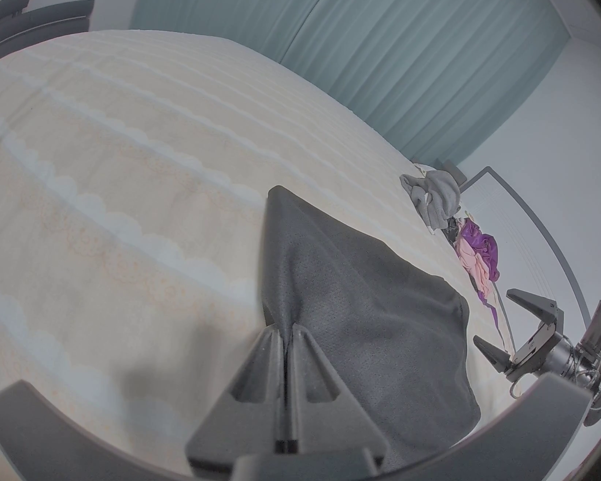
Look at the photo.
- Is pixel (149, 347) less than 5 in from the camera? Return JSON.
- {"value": true}
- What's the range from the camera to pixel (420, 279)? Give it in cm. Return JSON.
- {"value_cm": 21.5}
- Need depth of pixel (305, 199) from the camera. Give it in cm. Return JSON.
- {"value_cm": 19.2}
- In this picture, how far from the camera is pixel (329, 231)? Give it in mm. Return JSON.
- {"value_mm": 165}
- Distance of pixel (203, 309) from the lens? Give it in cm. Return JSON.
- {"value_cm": 8.9}
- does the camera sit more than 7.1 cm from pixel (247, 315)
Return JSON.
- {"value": true}
